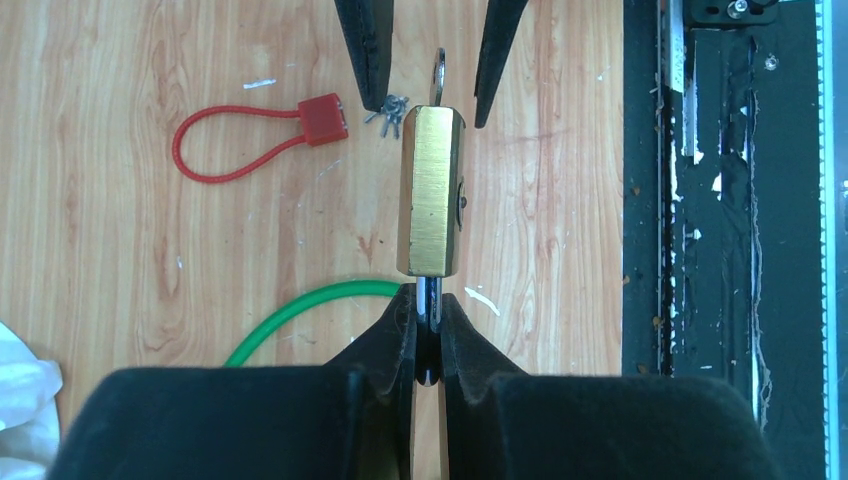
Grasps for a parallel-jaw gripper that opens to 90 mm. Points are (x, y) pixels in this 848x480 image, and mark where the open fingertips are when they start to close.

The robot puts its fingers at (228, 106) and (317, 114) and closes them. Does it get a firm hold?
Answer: No

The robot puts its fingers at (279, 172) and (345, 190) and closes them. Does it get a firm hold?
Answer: No

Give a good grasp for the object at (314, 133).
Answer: [[293, 132], [359, 113]]

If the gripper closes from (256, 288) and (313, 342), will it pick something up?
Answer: Yes

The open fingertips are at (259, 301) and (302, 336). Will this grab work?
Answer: Yes

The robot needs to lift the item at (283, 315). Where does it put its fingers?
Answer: [[295, 282], [313, 322]]

